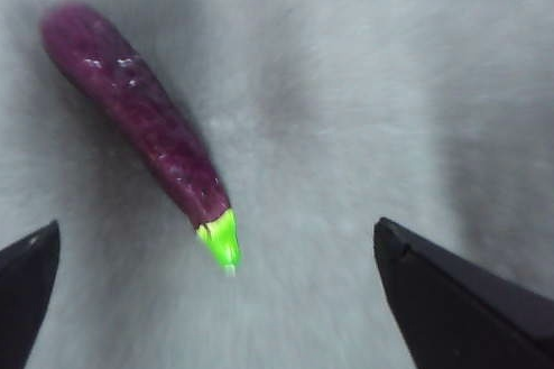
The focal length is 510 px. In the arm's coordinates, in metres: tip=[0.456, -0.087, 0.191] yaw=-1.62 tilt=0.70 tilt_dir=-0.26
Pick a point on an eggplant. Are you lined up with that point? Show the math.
Eggplant: pixel (88, 48)
Spot straight below the gripper: (167, 274)
Error right in the image ≈ -0.051 m
Error up in the image ≈ 0.119 m
Image right, in the arm's axes = (cos(yaw), sin(yaw)) = (cos(-1.62), sin(-1.62)) = (-0.049, -0.999)
Image up, in the arm's axes = (-sin(yaw), cos(yaw)) = (0.999, -0.049)
Move = error right × image right + error up × image up = -0.051 × (-0.049, -0.999) + 0.119 × (0.999, -0.049) = (0.121, 0.045) m
New position = tip + move = (0.456, -0.087) + (0.121, 0.045) = (0.577, -0.042) m
Length of the move = √(0.121² + 0.045²) = 0.129 m
Lined up (within 0.02 m)? 0.129 ≥ 0.02, so no
